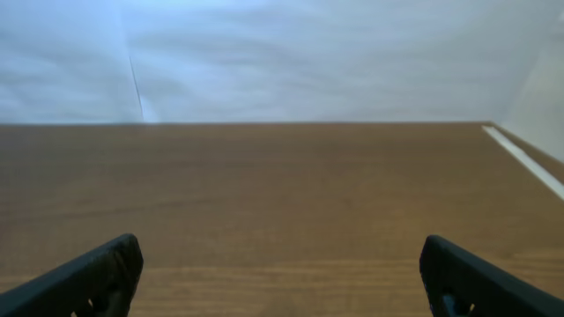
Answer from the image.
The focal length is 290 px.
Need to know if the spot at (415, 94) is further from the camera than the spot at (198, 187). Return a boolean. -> True
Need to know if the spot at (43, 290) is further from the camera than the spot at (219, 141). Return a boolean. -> False
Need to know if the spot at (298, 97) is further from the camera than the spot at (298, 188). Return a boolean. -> True
